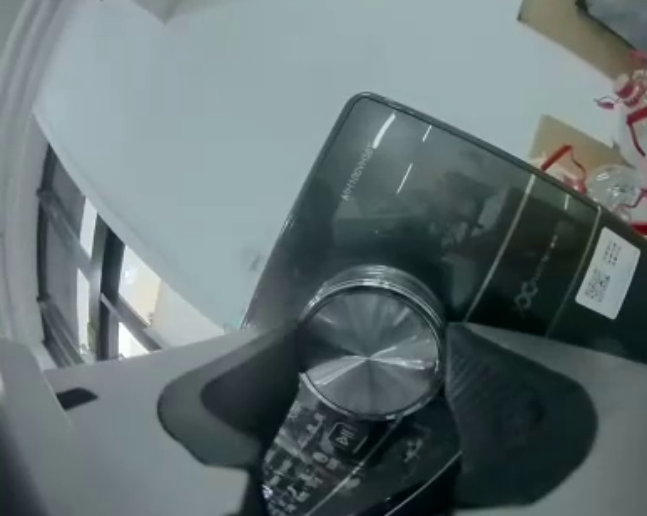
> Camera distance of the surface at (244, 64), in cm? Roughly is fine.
93 cm.
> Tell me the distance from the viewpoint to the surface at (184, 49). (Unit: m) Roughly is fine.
1.01 m.
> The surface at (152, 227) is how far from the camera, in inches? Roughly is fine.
50 in.
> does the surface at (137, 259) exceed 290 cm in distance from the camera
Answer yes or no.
No.
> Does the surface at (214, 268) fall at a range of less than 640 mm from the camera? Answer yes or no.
No.
